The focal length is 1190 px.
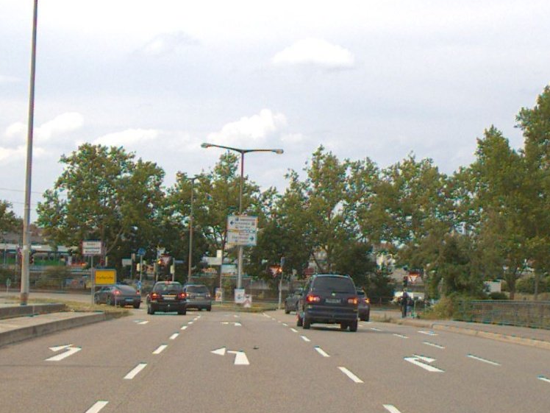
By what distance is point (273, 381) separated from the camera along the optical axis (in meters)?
16.4

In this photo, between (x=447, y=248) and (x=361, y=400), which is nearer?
(x=361, y=400)

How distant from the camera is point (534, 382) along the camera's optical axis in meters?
18.2

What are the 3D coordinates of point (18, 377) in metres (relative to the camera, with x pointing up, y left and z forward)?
(-2.23, 3.52, 16.23)

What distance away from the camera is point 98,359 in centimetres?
1996

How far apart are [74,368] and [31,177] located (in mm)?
19069

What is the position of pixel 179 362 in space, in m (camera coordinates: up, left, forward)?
(-2.45, 1.58, 19.49)

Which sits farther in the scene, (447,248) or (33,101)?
(447,248)

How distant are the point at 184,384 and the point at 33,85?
22.2 m

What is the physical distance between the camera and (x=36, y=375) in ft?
54.4

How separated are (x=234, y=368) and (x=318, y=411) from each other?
232 inches

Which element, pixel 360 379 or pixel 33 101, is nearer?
pixel 360 379

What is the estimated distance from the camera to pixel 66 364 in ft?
61.2

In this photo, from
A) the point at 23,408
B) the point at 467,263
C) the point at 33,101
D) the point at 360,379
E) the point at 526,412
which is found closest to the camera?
the point at 23,408

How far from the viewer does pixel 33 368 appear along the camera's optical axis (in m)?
17.7

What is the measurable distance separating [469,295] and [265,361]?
132 ft

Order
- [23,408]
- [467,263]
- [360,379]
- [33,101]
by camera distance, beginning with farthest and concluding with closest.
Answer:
1. [467,263]
2. [33,101]
3. [360,379]
4. [23,408]

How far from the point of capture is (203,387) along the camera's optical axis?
15.3 metres

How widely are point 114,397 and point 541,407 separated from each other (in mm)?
5199

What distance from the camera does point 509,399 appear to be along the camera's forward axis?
1523 centimetres

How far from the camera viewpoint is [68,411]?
12460 mm

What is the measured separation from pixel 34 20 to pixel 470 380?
22.5m

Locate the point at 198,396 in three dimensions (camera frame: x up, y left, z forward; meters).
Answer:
(-2.19, 0.93, 14.29)
